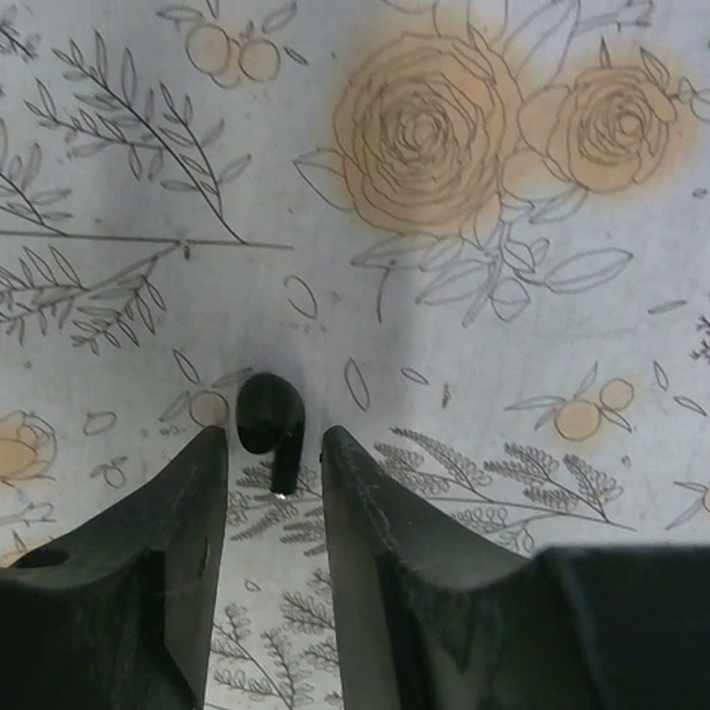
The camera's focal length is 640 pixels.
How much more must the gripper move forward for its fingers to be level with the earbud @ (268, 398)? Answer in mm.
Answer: Around 6mm forward.
